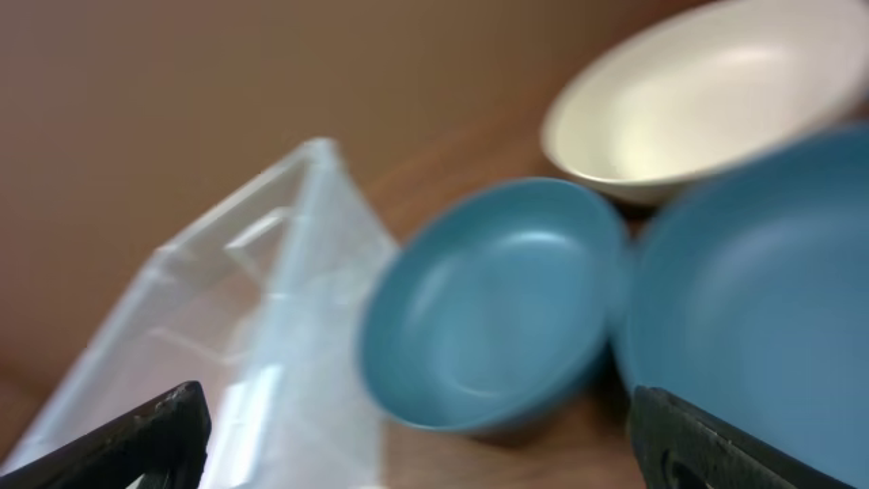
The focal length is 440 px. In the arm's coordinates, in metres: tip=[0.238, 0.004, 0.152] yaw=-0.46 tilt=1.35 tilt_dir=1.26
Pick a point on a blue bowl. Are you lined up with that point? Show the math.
Blue bowl: pixel (761, 313)
Going straight down, the gripper lands: below the picture
Offset right in the picture ≈ 0.097 m
Offset up in the picture ≈ 0.103 m
Picture right, in the arm's axes = (cos(yaw), sin(yaw)) = (cos(-0.46), sin(-0.46)) = (0.896, -0.444)
Picture up, in the arm's axes = (-sin(yaw), cos(yaw)) = (0.444, 0.896)
Move = offset right · picture right + offset up · picture up = 0.097 · (0.896, -0.444) + 0.103 · (0.444, 0.896) = (0.133, 0.049) m
New position = tip + move = (0.238, 0.004) + (0.133, 0.049) = (0.371, 0.053) m
Length of the move = √(0.133² + 0.049²) = 0.142 m
Lined up (within 0.02 m)? 0.142 ≥ 0.02, so no
